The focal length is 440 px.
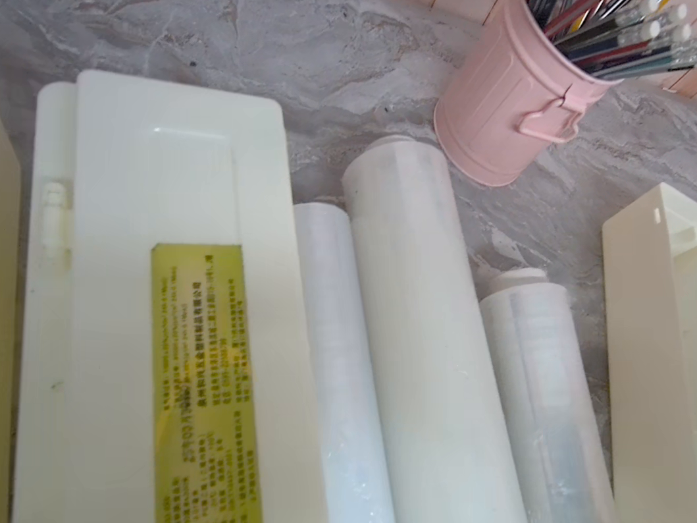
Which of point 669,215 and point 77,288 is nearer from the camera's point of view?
point 77,288

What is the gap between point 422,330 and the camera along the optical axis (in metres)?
0.225

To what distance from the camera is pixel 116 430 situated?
0.463ft

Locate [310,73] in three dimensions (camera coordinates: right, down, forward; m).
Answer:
(-0.024, -0.126, 0.342)

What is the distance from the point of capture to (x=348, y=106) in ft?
1.121

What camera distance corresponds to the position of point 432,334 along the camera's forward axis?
0.223 metres

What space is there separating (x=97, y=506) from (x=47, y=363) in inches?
1.83

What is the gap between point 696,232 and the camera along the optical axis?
1.168 feet

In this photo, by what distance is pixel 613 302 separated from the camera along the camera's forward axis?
13.61 inches

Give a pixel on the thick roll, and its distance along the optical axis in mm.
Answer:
(420, 342), 223 mm

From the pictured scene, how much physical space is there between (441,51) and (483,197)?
14.0cm

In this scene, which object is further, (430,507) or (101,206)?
(430,507)

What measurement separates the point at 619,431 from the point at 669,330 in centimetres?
8.0

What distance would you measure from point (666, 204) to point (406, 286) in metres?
0.267

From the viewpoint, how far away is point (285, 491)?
5.73 inches

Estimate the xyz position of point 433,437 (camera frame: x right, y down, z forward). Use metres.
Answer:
(0.042, 0.080, 0.204)

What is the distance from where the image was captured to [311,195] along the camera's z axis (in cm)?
29.9

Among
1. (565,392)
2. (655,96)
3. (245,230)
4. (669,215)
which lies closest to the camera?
(245,230)
